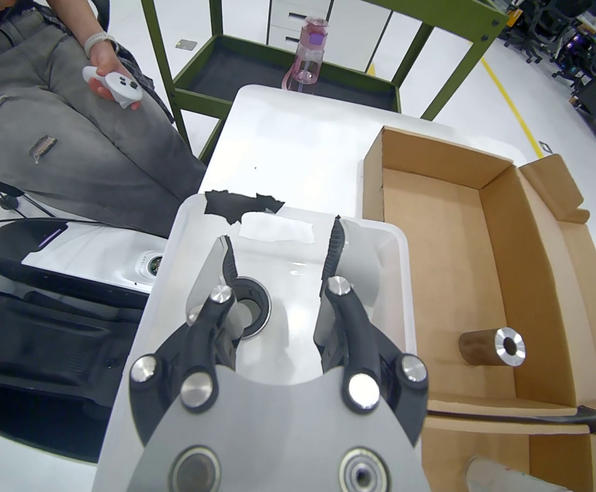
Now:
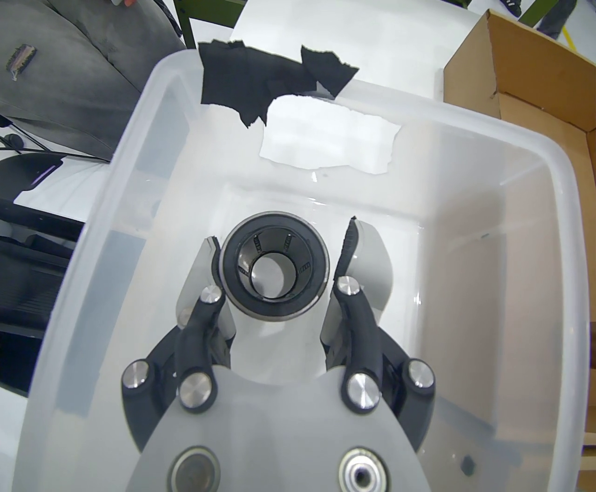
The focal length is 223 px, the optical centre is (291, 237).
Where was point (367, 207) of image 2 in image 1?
[312, 261]
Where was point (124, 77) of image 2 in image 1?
[128, 159]
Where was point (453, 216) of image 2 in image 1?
hidden
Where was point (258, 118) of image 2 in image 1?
[236, 221]
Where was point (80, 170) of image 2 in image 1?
[84, 233]
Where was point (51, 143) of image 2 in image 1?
[59, 210]
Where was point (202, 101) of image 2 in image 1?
[205, 213]
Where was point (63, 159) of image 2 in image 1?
[68, 224]
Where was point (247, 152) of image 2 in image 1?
[230, 233]
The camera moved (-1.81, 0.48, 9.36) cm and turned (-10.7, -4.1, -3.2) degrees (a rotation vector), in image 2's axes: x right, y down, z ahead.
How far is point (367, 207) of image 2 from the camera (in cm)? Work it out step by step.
In image 1: (312, 261)
Lens distortion: small
Corrected for the turn = (312, 261) rotated by (10.7, 4.1, 3.2) degrees = (328, 221)
Disparity in x = 328 - 367 = -39 px
Pixels from centre = 328 - 291 = 37 px
Depth = (focal length * move right - pixels from centre * move ahead) / disparity = (223 * (-1.81) - 37 * 9.36) / (-39) = (-403.63 - 346.32) / (-39) = -749.95 / (-39) = 19.2 cm
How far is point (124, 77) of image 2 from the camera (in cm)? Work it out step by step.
In image 1: (128, 159)
Lens distortion: too large to triangulate
Estimated depth ≈ 39.1 cm
